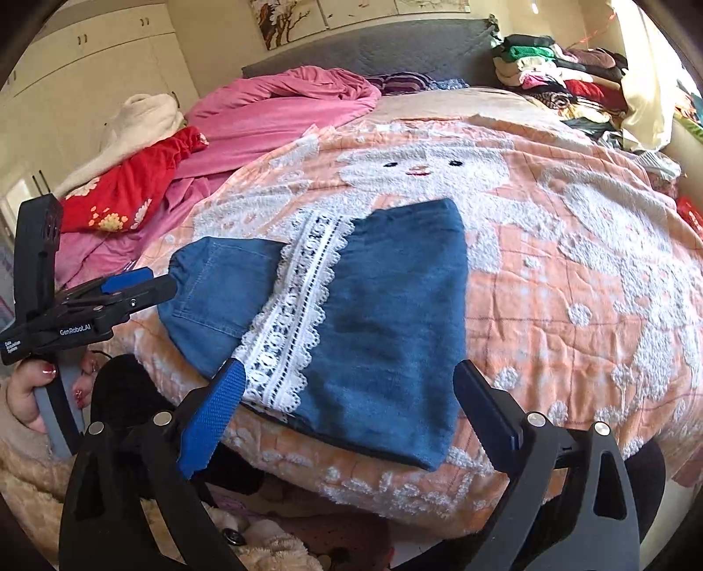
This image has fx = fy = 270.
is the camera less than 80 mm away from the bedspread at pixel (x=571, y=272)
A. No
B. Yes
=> A
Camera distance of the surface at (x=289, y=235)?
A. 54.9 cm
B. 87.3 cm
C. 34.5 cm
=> C
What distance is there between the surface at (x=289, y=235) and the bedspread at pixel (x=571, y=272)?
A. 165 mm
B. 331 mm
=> B
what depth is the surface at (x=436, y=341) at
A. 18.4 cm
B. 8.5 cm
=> A
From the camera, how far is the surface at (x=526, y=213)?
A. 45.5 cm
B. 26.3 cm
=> B
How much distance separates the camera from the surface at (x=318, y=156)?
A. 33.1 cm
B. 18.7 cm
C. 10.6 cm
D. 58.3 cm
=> D
